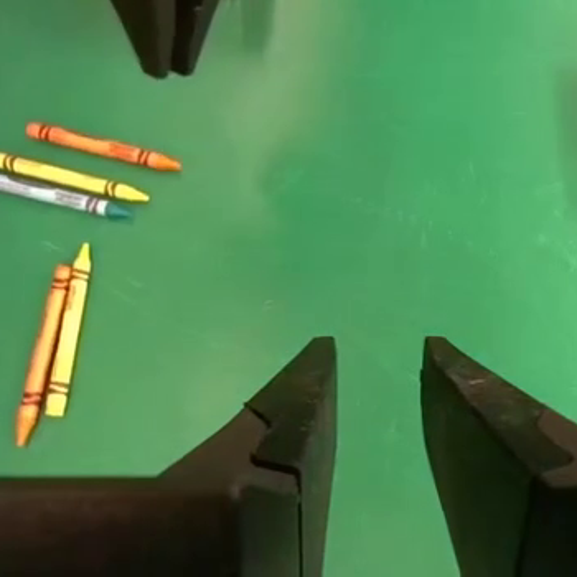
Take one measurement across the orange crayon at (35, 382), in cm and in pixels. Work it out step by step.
Real span ≈ 9.2 cm
Opposite edges: (20, 446), (63, 266)
Span in the image = √((63 - 20)² + (446 - 266)²) = 185 px
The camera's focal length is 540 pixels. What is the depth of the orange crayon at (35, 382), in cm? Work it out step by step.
Depth = focal length · real span / span in the image = 540 · 9.2 / 185 = 26.9 cm
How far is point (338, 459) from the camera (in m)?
0.273
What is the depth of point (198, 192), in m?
0.317
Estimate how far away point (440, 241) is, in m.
0.322
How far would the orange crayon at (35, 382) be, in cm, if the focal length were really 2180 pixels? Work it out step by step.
Depth = focal length · real span / span in the image = 2180 · 9.2 / 185 = 108.4 cm
